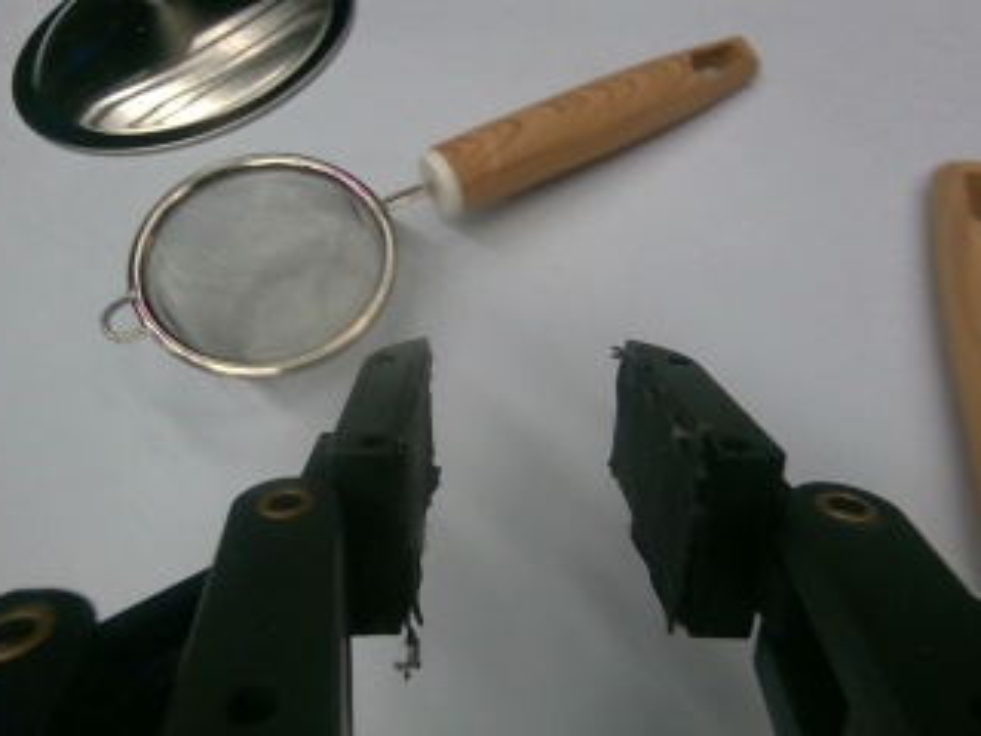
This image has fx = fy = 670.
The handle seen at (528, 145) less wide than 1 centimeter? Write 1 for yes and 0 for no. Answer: 0
